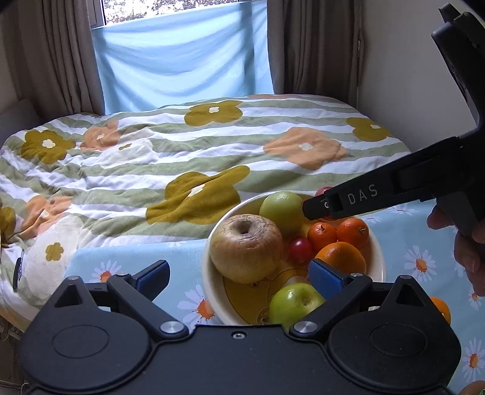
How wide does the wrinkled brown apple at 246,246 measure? 7.2 cm
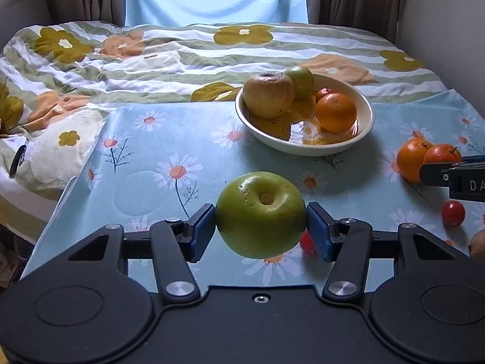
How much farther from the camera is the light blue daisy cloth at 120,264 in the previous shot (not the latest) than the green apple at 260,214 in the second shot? 14.1 cm
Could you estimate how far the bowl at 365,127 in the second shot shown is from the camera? 36.3 cm
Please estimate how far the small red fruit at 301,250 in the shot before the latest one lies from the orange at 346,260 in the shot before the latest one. 5.4 cm
